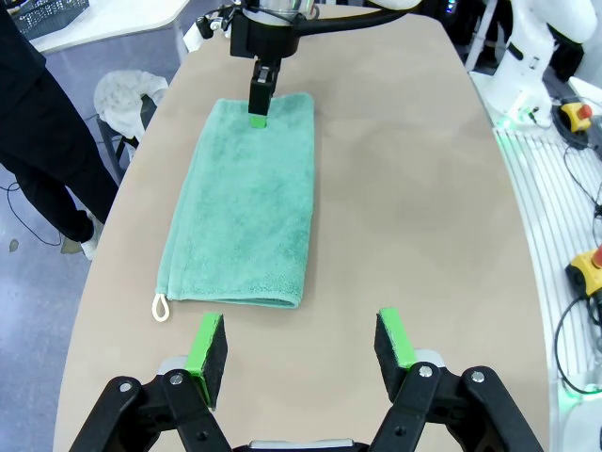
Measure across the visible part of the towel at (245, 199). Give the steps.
Real size ≈ 18.3 cm
Edge pixels: (180, 192), (313, 208)
Apparent size = √((313 - 180)² + (208 - 192)²) = 134 px
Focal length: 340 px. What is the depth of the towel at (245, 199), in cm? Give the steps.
Distance = focal length × real size / apparent size = 340 × 18.3 / 134 = 46.4 cm
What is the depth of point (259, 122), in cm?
48.2
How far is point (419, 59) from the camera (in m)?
0.627
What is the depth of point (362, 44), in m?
0.649
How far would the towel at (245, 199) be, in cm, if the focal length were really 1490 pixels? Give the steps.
Distance = focal length × real size / apparent size = 1490 × 18.3 / 134 = 203.5 cm
